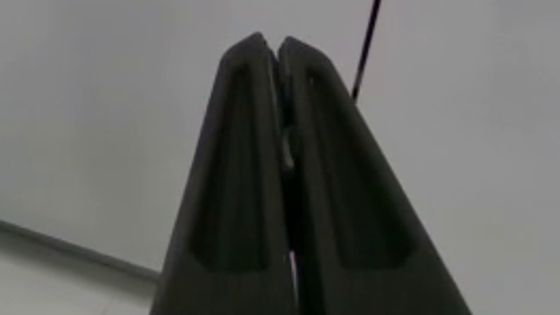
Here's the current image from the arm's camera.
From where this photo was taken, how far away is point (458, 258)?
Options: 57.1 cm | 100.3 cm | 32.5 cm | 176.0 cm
57.1 cm
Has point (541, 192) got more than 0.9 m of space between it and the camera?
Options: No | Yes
No
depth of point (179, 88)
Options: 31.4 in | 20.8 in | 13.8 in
20.8 in
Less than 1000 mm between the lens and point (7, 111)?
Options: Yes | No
Yes
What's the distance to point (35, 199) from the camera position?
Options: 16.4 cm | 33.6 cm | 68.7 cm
68.7 cm
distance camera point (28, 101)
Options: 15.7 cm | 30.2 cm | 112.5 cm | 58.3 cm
58.3 cm
